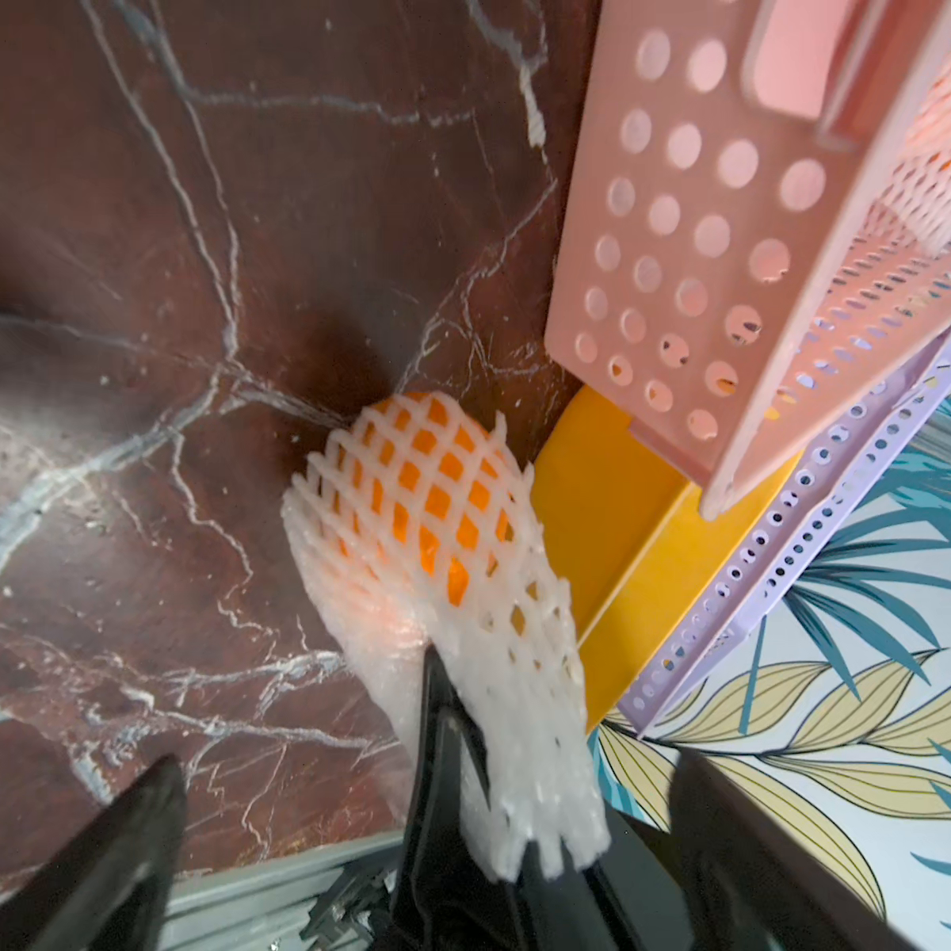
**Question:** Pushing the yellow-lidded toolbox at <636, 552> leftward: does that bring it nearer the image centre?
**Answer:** yes

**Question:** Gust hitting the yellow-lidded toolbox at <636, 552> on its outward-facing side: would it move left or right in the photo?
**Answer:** left

